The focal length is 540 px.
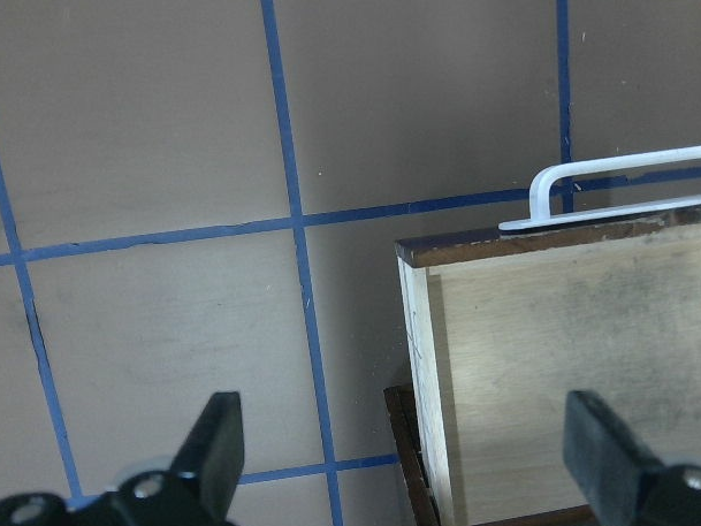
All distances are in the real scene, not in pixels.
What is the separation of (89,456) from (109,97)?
32.3cm

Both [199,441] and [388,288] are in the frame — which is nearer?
[199,441]

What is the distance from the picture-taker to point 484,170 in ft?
1.53

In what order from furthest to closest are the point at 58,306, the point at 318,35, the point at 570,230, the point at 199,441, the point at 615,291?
the point at 58,306, the point at 318,35, the point at 615,291, the point at 570,230, the point at 199,441

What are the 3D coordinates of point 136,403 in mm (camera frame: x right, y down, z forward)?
(-195, 128, 494)

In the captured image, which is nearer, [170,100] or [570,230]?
[570,230]

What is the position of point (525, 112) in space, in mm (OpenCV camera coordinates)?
(150, -129, 458)

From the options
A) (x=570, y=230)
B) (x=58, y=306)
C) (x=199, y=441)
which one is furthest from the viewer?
(x=58, y=306)

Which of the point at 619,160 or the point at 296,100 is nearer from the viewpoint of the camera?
the point at 619,160

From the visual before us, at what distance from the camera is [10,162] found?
45.0cm

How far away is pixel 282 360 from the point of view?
492 mm

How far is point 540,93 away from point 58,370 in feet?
1.60

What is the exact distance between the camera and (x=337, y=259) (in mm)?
476

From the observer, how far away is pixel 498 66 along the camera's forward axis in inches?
17.73

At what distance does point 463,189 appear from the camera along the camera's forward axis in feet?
1.54

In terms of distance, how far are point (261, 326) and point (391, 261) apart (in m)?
0.13

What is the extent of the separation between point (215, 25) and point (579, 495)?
45.4 centimetres

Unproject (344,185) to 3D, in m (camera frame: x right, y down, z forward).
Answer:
(-0.005, -0.066, 0.465)

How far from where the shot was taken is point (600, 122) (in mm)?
463

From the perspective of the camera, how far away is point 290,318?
0.48 m

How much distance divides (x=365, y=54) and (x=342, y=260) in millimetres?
174

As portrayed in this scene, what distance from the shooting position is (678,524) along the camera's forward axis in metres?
0.08

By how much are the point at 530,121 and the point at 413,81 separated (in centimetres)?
10.7
